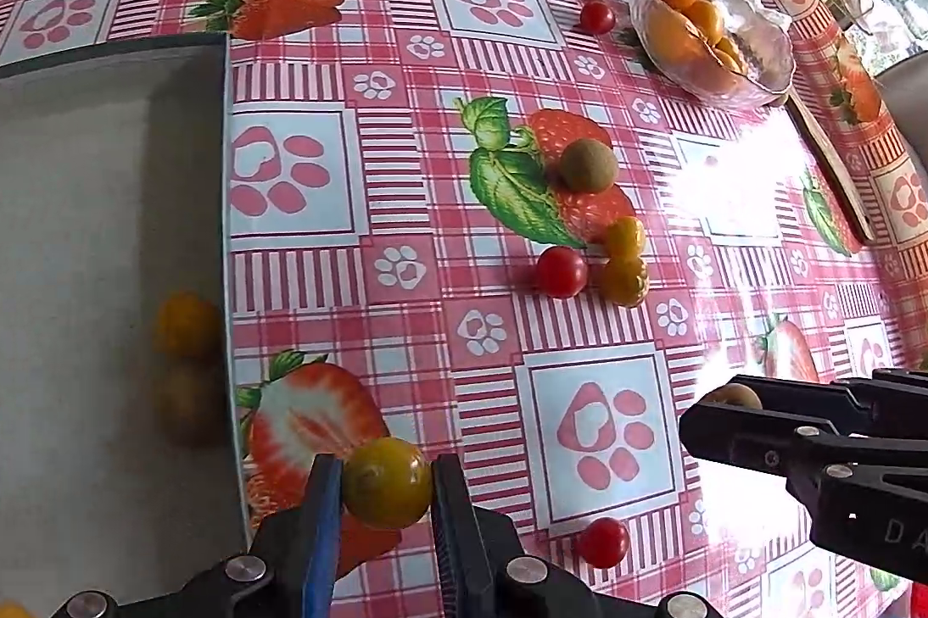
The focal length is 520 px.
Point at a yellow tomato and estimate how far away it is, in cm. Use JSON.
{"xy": [388, 483], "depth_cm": 11.0}
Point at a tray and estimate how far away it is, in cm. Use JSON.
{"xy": [27, 164], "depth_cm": 18.5}
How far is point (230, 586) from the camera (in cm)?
7.3
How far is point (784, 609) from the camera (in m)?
0.191
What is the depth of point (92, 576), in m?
0.150
